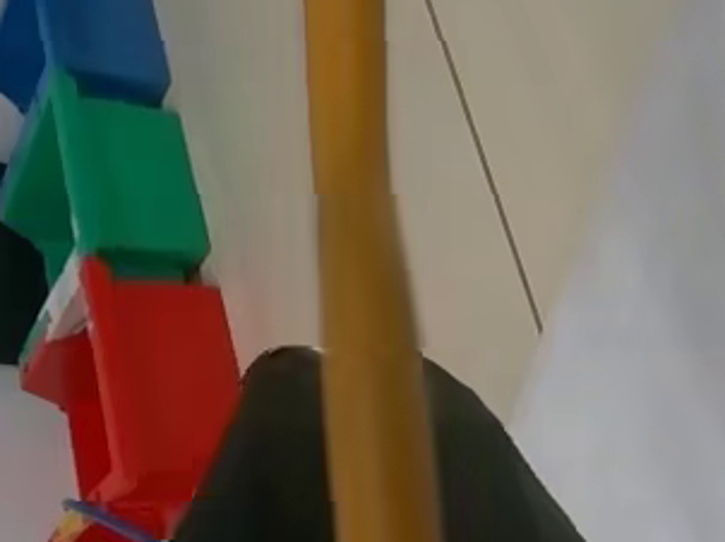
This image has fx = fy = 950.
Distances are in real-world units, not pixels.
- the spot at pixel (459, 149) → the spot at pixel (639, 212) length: 10.3cm
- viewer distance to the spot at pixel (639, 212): 25.7cm
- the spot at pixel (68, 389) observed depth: 57.7cm
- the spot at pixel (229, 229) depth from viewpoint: 52.0cm
